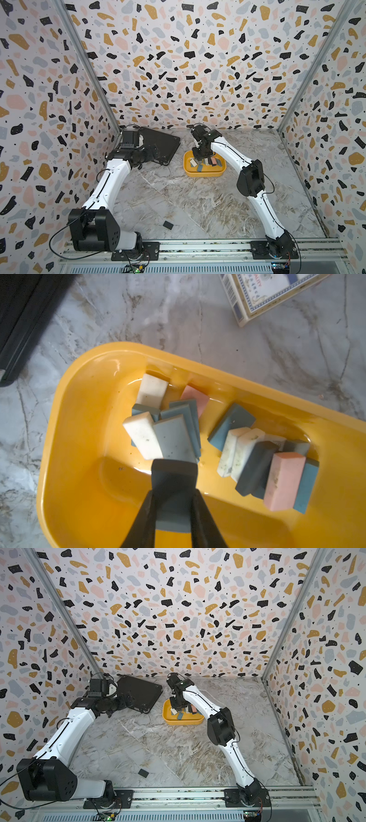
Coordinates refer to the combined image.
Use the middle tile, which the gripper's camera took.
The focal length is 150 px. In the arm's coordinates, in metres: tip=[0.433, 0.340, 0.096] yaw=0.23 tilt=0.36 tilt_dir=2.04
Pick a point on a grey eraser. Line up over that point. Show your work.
Grey eraser: pixel (174, 473)
Going straight down, the gripper lands at: (175, 498)
Error right in the picture ≈ 0.000 m
Error up in the picture ≈ 0.022 m
Picture right, in the arm's axes = (cos(yaw), sin(yaw)) = (cos(0.23), sin(0.23)) = (0.974, 0.228)
Picture up, in the arm's axes = (-sin(yaw), cos(yaw)) = (-0.228, 0.974)
Move = error right × picture right + error up × picture up = 0.000 × (0.974, 0.228) + 0.022 × (-0.228, 0.974) = (-0.005, 0.021) m
Target = tip + move = (0.433, 0.340) + (-0.005, 0.021) = (0.428, 0.361) m
Distance to move = √((-0.005)² + 0.021²) = 0.022 m
Lined up already (within 0.02 m)? 0.022 ≥ 0.02, so no
